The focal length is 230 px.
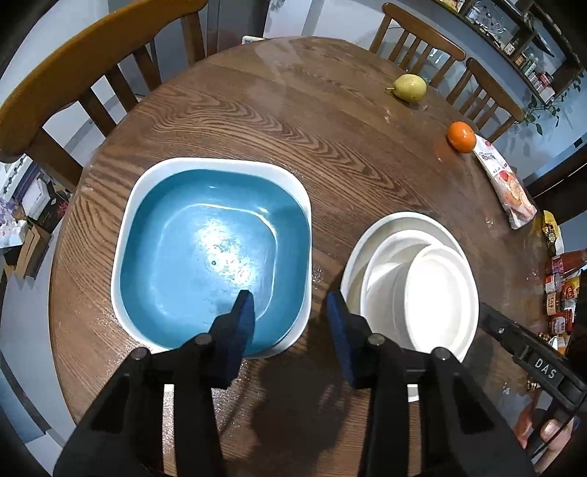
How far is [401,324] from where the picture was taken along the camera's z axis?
0.372ft

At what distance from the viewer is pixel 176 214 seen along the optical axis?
0.513 feet

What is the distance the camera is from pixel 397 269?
13.8cm

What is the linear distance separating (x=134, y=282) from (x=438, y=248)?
215 mm

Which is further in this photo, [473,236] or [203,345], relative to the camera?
[473,236]

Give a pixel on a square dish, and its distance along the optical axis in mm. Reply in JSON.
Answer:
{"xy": [206, 250], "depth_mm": 159}

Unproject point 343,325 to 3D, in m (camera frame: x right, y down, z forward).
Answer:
(0.021, 0.038, 0.093)

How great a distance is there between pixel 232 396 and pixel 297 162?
0.721 feet

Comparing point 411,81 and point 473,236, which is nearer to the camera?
point 473,236

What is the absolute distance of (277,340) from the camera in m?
0.13

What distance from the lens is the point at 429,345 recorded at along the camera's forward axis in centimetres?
11.6

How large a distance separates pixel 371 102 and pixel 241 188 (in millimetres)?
266

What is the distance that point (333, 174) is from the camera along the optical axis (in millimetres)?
222

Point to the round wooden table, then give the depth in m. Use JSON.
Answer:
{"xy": [330, 146], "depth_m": 0.234}

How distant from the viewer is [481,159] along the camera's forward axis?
308mm

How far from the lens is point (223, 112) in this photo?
22.0 centimetres

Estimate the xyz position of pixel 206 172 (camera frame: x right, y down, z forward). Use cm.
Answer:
(-6.6, -5.1, 15.5)

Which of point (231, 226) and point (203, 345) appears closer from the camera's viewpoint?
point (203, 345)

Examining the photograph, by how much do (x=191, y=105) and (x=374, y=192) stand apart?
238 millimetres
